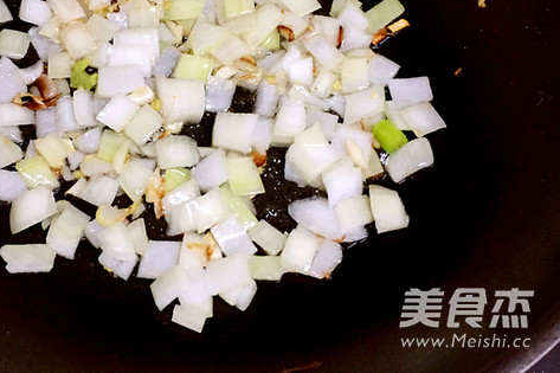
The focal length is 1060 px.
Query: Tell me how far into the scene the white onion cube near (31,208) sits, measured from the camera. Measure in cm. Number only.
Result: 37
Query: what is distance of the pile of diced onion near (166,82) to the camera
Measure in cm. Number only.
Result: 37
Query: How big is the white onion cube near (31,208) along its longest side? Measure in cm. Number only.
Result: 2
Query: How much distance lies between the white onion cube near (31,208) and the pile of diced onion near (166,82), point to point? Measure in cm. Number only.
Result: 6
